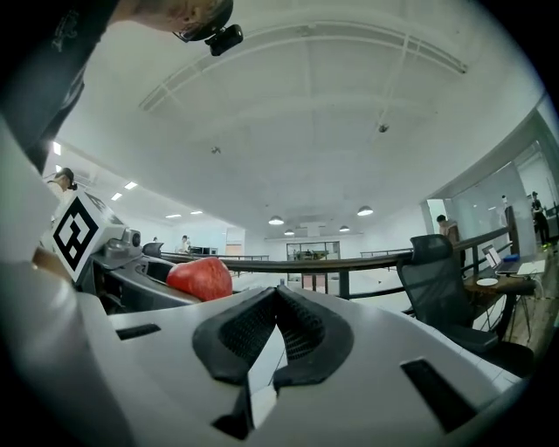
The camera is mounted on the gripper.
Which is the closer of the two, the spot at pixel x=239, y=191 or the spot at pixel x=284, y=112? spot at pixel x=284, y=112
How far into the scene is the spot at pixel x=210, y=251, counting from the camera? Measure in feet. 13.2
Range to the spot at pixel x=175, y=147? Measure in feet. 7.7
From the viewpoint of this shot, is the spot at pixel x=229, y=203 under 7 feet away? No.
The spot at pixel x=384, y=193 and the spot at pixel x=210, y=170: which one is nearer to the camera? spot at pixel x=210, y=170
